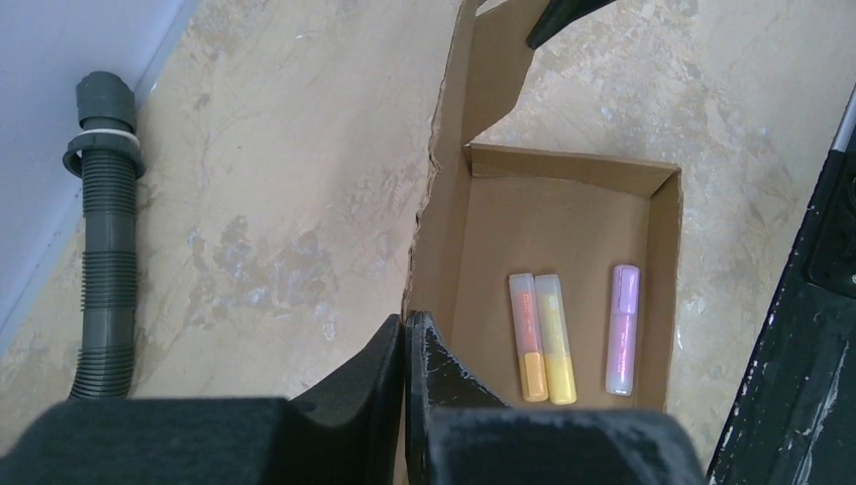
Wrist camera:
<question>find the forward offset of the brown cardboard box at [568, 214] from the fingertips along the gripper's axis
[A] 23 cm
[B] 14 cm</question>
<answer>[A] 23 cm</answer>
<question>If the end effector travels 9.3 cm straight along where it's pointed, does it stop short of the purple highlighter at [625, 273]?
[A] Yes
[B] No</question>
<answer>[A] Yes</answer>
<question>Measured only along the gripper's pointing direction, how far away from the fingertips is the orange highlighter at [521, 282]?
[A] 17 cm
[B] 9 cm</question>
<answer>[A] 17 cm</answer>
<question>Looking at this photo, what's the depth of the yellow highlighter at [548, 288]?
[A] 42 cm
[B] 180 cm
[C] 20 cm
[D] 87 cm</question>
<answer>[A] 42 cm</answer>
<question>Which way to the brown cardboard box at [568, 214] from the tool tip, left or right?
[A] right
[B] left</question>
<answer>[A] right</answer>
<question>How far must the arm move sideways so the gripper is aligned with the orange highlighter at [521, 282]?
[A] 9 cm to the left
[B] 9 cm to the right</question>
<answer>[B] 9 cm to the right</answer>
